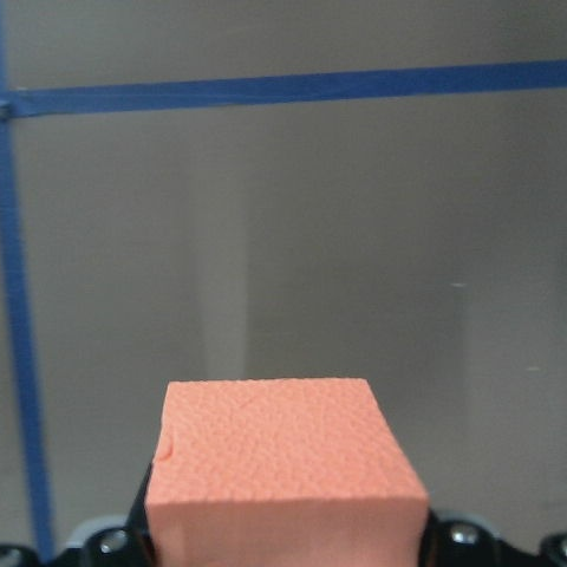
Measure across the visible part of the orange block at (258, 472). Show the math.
Actual span ≈ 5.6 cm
Opposite edges: (152, 472), (414, 472)
Span in pixels = 414 - 152 = 262 px
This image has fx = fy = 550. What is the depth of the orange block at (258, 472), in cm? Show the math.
Distance from the camera = focal length * actual span / span in pixels = 550 * 5.6 / 262 = 11.8 cm
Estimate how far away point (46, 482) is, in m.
0.23
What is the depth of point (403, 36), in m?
0.20
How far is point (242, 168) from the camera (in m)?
0.21
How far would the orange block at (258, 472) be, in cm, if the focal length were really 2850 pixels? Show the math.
Distance from the camera = focal length * actual span / span in pixels = 2850 * 5.6 / 262 = 60.9 cm
